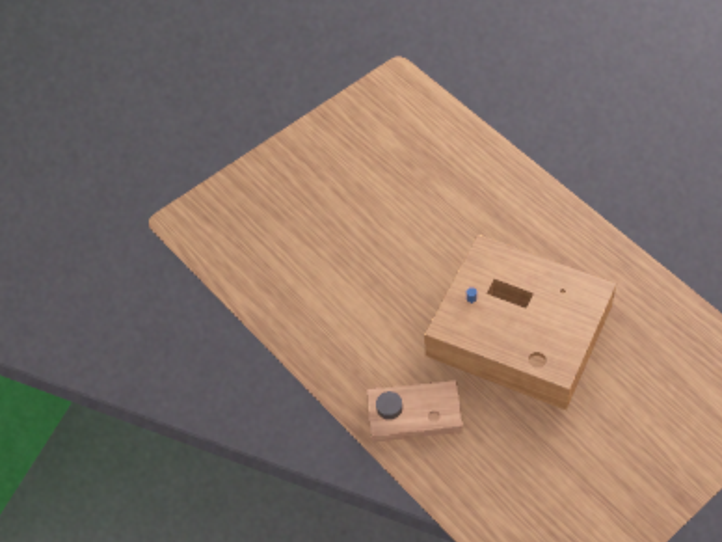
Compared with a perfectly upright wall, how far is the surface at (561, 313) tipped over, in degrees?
90
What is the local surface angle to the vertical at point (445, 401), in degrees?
89
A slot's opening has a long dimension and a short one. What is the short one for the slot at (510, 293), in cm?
1.9
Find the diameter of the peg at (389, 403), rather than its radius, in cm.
2.4
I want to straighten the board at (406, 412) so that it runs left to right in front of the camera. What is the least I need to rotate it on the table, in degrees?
4
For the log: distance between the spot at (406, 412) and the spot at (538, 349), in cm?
13.3
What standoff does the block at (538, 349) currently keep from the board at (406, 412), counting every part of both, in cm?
1.8
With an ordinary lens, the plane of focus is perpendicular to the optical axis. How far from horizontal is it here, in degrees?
35
